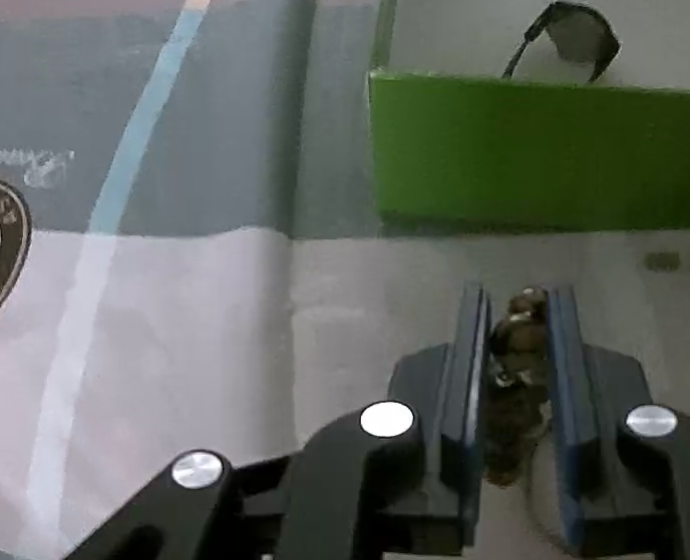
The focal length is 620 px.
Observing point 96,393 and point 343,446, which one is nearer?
point 343,446

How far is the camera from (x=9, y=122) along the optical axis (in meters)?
0.284

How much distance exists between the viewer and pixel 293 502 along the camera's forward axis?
0.234ft

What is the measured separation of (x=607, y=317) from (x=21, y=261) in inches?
9.19

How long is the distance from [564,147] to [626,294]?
0.063 m

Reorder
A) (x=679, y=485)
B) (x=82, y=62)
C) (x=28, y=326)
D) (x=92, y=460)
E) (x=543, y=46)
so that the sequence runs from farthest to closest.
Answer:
(x=82, y=62) → (x=543, y=46) → (x=28, y=326) → (x=92, y=460) → (x=679, y=485)

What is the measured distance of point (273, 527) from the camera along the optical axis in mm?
76

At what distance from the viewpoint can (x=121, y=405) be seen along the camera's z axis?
204 mm

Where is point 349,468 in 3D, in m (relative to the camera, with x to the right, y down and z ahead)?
(0.000, 0.024, 0.076)

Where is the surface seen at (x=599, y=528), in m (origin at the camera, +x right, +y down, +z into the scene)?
(0.028, 0.032, 0.067)

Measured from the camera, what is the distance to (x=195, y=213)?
0.245 meters

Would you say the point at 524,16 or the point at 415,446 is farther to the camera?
the point at 524,16

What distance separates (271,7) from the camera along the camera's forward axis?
314 millimetres

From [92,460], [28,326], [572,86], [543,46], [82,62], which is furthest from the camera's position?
[82,62]

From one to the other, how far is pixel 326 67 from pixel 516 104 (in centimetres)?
13.8

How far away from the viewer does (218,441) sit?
19.5cm

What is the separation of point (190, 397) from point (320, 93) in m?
0.151

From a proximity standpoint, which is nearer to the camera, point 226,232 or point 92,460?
point 92,460

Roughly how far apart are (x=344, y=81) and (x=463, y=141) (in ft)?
0.361

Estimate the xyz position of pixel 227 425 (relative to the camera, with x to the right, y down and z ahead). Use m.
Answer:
(-0.040, 0.048, 0.198)

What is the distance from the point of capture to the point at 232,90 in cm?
28.1

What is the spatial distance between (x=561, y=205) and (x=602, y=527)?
6.54 inches

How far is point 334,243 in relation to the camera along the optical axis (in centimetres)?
23.3
